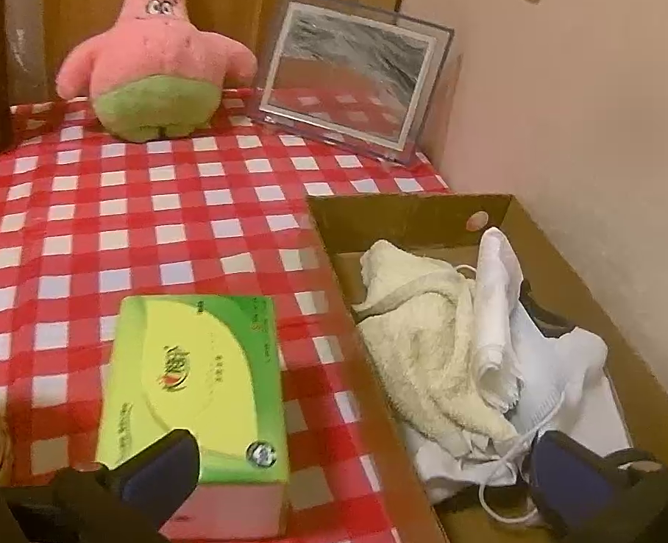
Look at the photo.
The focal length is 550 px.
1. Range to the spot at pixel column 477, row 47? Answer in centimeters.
57.6 cm.
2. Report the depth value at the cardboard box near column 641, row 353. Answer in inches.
15.1 in.
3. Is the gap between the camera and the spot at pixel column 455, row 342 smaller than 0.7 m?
Yes.
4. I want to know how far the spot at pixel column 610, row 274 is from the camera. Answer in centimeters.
41.6 cm.
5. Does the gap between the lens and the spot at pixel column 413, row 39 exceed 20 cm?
Yes.
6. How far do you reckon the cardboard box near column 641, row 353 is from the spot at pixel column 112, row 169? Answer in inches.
21.7 in.
